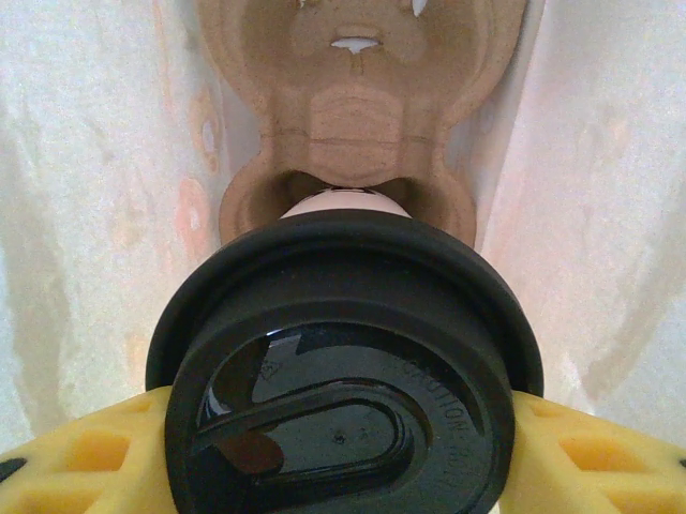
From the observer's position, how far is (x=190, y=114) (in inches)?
5.99

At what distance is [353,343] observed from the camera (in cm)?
7.2

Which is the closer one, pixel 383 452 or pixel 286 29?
pixel 383 452

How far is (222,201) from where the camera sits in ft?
0.565

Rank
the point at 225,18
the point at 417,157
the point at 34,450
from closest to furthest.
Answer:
the point at 34,450 < the point at 225,18 < the point at 417,157

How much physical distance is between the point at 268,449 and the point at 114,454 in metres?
0.028

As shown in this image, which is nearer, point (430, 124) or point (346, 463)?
point (346, 463)

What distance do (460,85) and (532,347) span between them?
0.347 ft

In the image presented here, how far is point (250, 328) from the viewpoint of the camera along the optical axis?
0.069 metres

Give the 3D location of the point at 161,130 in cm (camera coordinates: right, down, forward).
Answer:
(-5.8, -3.9, 13.1)

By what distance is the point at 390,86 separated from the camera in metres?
0.158

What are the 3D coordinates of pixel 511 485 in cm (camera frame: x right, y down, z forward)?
(3.2, 4.6, 8.1)

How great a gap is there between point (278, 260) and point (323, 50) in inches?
5.12

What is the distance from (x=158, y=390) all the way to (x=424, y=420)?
0.184 ft

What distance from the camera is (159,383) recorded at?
90mm

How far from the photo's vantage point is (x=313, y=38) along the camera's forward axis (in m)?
0.176

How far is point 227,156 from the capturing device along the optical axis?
190 mm
